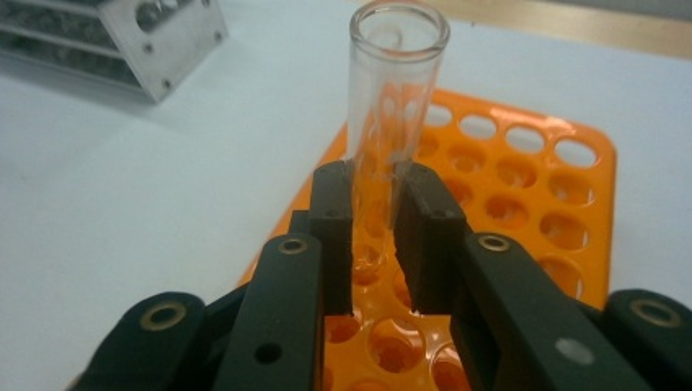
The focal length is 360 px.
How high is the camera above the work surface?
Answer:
It's 17.4 centimeters up.
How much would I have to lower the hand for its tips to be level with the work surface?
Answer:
I'd estimate 7.8 centimeters.
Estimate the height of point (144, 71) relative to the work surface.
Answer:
Its height is 2.6 centimeters.
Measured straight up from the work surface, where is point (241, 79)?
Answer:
Its height is 0.0 centimeters.
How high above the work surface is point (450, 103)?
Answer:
It's 4.8 centimeters up.
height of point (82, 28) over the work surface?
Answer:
Its height is 4.9 centimeters.
